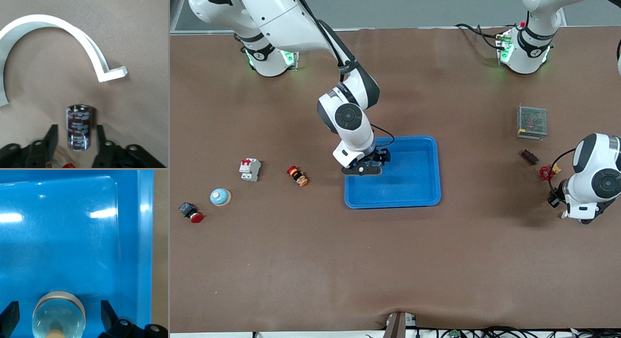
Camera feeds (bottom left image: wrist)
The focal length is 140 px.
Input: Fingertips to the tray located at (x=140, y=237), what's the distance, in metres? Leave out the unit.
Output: 0.112
